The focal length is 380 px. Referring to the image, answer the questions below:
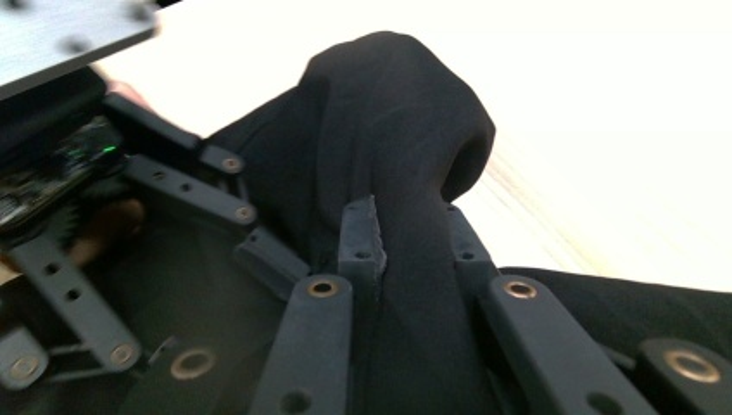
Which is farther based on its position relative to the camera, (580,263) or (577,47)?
(577,47)

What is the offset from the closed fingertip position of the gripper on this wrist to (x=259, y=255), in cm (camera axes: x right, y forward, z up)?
(-4.6, 1.9, -1.0)

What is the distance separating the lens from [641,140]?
0.20 metres

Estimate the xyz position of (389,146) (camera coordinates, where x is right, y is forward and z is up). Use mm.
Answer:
(8, 133, 22)

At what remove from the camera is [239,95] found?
0.929 ft

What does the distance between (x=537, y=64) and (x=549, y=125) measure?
58 mm

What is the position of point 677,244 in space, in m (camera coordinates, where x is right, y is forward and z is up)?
(0.138, 0.165, -0.017)

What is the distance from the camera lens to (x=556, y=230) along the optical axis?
0.584ft

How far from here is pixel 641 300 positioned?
0.288 feet

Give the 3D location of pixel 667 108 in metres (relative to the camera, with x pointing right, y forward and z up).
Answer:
(0.170, 0.209, 0.056)

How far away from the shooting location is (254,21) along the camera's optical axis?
34.8cm

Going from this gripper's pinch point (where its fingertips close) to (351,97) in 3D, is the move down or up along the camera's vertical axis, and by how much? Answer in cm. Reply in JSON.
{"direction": "up", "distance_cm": 5.4}

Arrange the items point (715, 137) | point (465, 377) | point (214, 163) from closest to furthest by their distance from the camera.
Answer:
point (465, 377) → point (214, 163) → point (715, 137)

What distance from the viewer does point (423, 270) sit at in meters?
0.08

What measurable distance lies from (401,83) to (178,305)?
132mm

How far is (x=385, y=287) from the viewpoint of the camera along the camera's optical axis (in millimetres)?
82

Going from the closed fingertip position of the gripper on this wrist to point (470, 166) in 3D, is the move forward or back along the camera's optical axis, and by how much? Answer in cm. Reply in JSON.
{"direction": "forward", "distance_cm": 5.0}

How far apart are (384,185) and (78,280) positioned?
0.09 meters

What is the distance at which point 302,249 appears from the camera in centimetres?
15.5

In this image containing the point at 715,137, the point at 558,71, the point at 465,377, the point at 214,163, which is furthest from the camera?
the point at 558,71

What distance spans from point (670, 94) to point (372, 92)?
0.599 ft

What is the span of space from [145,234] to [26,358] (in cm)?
9.1

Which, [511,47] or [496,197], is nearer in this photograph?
[496,197]

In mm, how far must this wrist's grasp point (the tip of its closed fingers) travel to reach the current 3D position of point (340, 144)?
53

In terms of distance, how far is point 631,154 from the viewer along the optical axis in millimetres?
196

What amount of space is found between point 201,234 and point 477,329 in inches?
5.43

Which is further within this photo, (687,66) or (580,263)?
(687,66)
